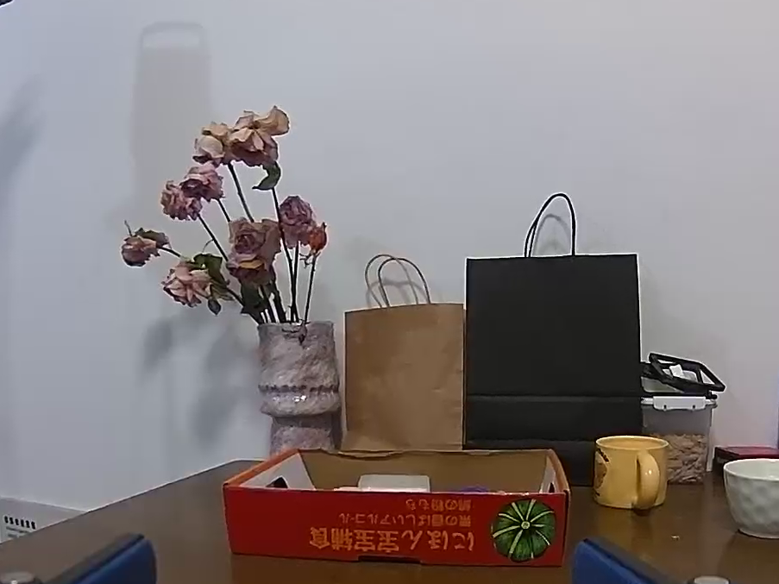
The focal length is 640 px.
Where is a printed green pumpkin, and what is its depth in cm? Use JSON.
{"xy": [525, 528], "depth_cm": 55.7}
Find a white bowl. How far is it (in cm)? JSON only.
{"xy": [775, 497], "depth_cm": 54.6}
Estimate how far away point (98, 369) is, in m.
1.30
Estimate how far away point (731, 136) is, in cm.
85.7
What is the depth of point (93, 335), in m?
1.29
